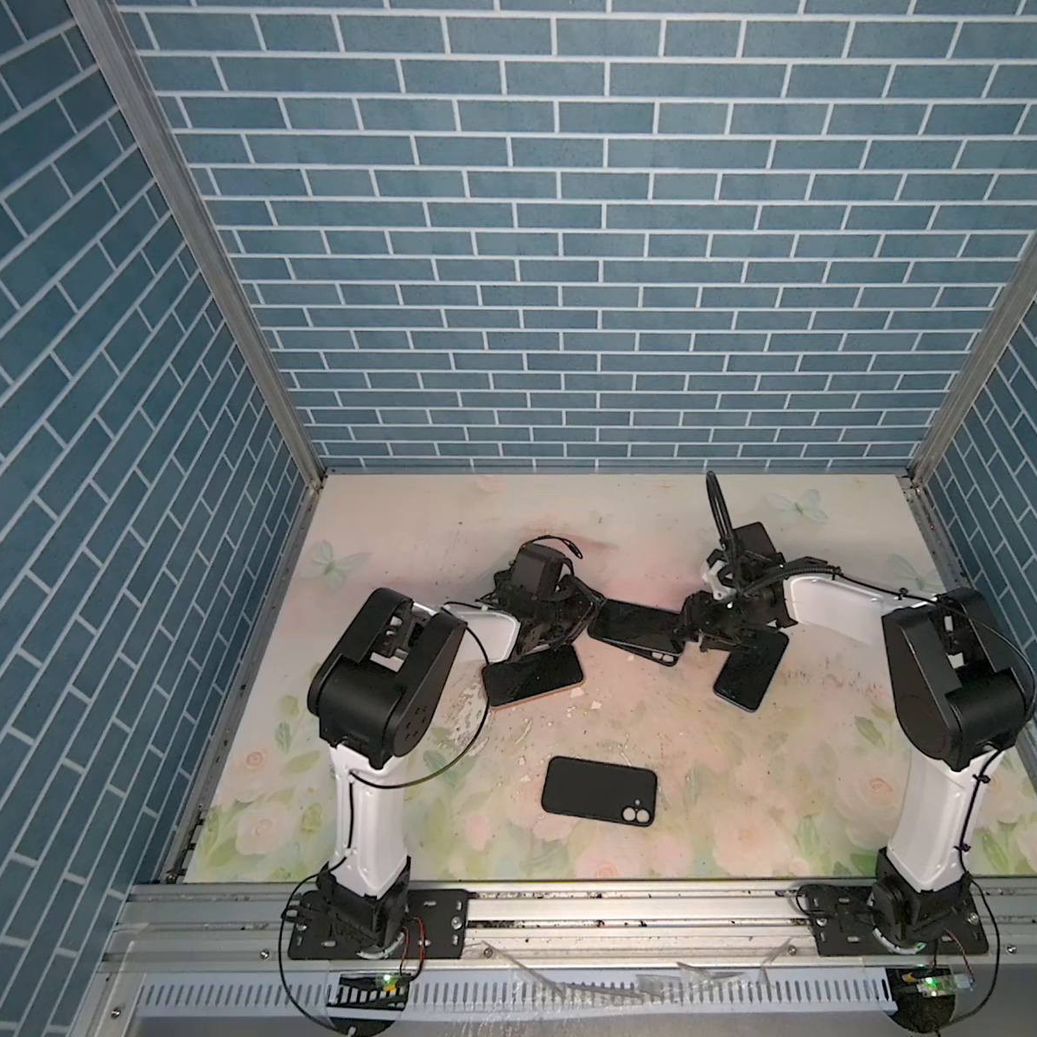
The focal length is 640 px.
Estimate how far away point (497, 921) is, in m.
0.766
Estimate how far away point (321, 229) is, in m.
0.909
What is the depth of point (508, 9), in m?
0.716
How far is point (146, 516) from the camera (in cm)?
79.8
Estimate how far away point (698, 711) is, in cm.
92.6
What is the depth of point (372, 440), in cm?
121.2
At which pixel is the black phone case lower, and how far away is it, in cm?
(576, 786), 85.4 cm
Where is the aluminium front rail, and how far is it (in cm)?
(140, 927), 75.7 cm
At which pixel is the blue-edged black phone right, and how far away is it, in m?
(742, 682), 0.967 m
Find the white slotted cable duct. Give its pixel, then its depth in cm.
(151, 995), 71.2 cm
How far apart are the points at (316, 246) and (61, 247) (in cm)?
32.1
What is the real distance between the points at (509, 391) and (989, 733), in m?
0.875
